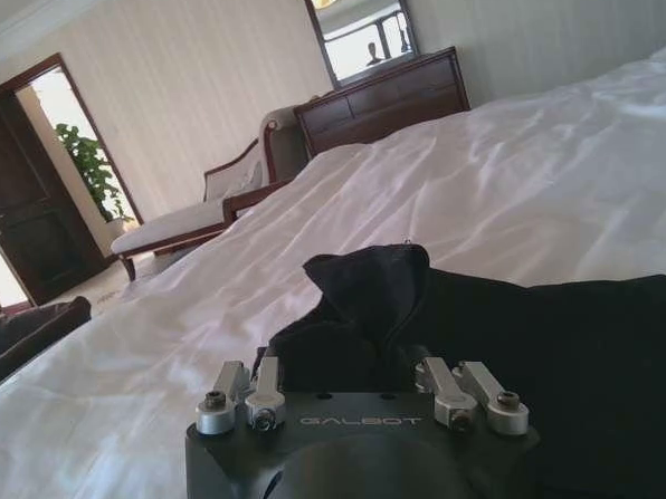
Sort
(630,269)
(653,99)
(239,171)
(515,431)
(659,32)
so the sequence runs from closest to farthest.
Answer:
1. (515,431)
2. (630,269)
3. (653,99)
4. (659,32)
5. (239,171)

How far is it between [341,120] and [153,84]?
1.864m

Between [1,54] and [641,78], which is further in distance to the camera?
[1,54]

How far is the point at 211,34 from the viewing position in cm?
355.8

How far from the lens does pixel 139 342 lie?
1.691 ft

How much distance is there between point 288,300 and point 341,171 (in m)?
0.785

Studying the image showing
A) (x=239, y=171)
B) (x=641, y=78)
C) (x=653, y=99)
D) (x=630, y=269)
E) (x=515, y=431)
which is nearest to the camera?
(x=515, y=431)

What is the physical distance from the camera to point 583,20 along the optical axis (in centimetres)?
295.9

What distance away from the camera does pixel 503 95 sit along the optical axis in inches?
127.37

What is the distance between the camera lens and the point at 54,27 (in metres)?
3.838

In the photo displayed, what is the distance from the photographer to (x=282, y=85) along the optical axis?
3585mm

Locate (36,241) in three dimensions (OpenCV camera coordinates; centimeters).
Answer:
(-284.9, -7.5, 413.6)

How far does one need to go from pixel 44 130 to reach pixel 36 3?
1191 mm

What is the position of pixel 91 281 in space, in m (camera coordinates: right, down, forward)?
(-2.450, 0.329, 4.378)

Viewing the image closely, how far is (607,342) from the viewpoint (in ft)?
0.847

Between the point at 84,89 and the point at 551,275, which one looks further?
the point at 84,89

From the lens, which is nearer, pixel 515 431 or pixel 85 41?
pixel 515 431

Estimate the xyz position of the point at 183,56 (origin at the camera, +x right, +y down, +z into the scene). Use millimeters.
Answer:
(-1256, -1630, 3676)

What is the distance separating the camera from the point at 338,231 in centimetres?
70.5

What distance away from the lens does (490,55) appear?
10.407 feet

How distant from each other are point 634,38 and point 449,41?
3.859ft

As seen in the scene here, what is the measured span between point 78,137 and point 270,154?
3090 millimetres

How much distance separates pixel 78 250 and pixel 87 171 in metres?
1.097
